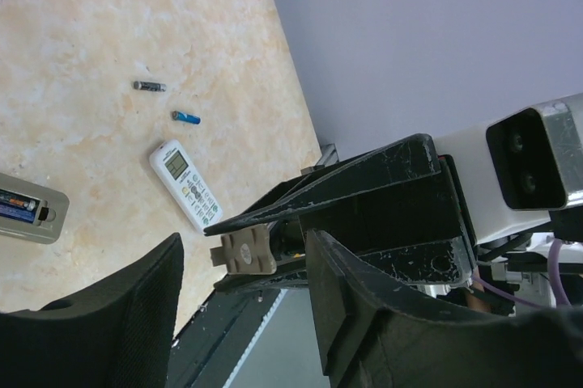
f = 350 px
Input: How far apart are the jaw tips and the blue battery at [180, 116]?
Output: About 13.6 inches.
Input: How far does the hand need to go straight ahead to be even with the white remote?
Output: About 8.7 inches.
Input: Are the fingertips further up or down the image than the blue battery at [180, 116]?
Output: Down.
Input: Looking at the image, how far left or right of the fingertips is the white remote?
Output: Left 3.7 inches.
